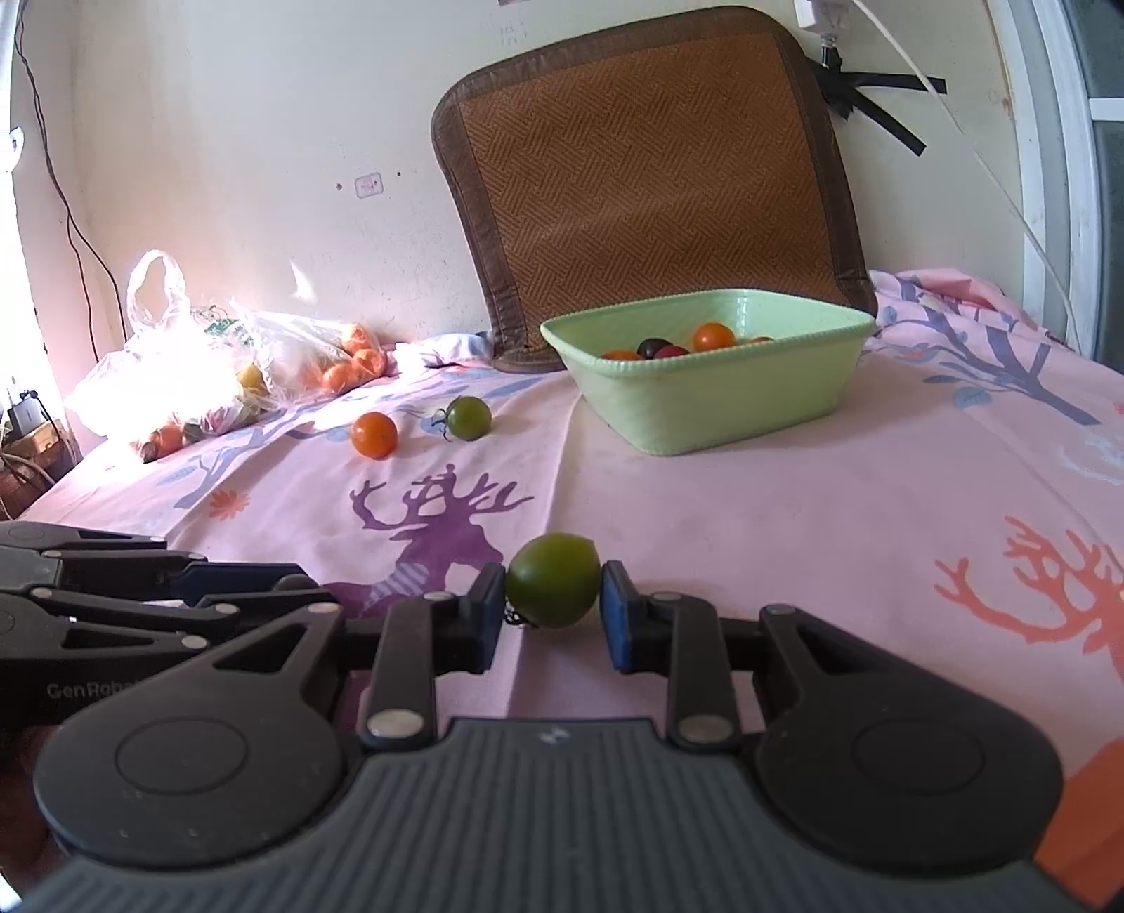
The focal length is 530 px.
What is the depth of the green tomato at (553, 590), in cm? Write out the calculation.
Physical size ≈ 2.7 cm
Edge pixels: (553, 532), (553, 628)
Apparent size = 628 - 532 = 96 px
Depth = focal length · physical size / apparent size = 530 · 2.7 / 96 = 14.9 cm
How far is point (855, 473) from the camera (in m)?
0.206
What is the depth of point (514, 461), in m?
0.280
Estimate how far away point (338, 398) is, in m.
0.461
